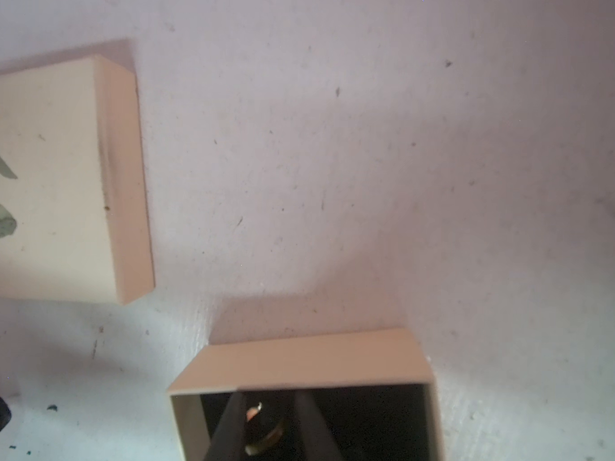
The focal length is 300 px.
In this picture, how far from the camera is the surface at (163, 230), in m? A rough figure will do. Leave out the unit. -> 0.13
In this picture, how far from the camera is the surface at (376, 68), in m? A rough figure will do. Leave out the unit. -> 0.11
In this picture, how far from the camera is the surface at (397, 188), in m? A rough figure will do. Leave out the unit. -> 0.12
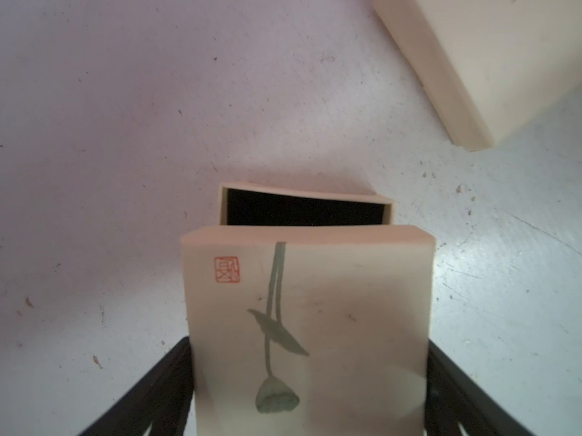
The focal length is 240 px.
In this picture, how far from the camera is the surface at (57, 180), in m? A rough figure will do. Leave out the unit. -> 0.17
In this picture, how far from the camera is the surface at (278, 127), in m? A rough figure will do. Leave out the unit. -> 0.14
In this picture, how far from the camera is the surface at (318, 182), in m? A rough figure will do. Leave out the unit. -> 0.14
